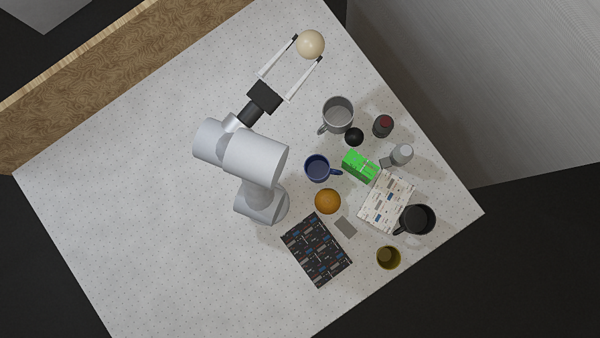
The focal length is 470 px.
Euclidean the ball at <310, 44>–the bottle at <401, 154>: 0.39 m.
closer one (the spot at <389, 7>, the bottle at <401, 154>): The bottle at <401, 154>.
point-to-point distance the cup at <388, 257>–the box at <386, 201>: 0.17 m.
